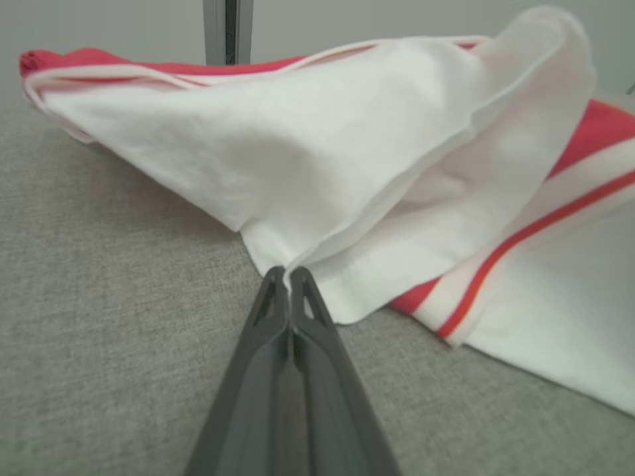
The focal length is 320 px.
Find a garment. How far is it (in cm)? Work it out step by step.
Position in the image: (378, 153)
Endpoints: (347, 322), (445, 37)
Apparent size = √((445 - 347)² + (322 - 37)²) = 301 px
Actual size ≈ 9.6 cm
Depth = focal length × actual size / apparent size = 320 × 9.6 / 301 = 10.2 cm
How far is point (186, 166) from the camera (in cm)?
9.0
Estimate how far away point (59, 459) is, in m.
0.070
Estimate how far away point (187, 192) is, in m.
0.095
